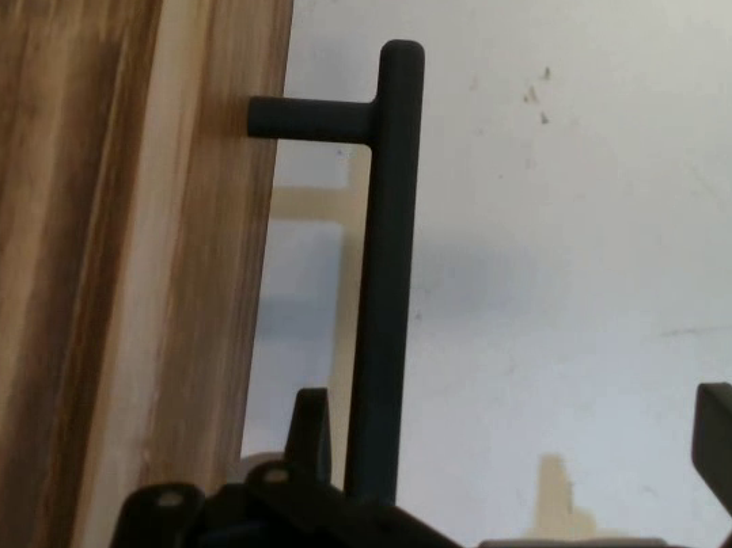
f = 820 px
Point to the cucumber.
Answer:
I don't see any cucumber in this image.
Is the camera more than 20 cm away from point (511, 155)?
Answer:
Yes
Where in the image can you see a handle?
Answer:
(378, 282)
